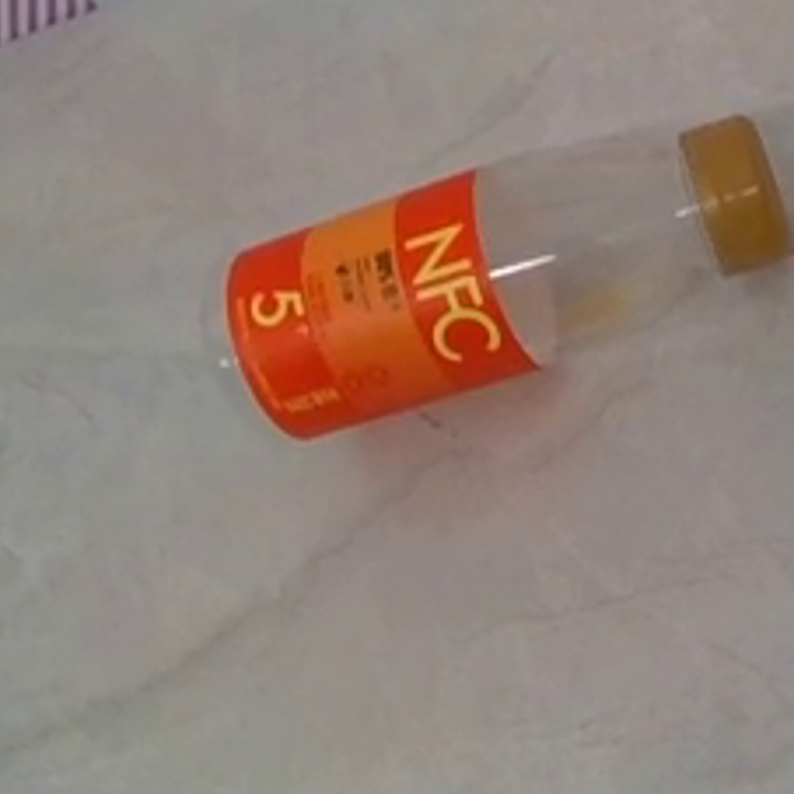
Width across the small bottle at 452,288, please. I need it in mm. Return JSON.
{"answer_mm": 56}
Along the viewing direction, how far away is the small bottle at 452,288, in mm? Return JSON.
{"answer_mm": 355}
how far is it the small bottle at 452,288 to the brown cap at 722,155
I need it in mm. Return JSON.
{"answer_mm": 77}
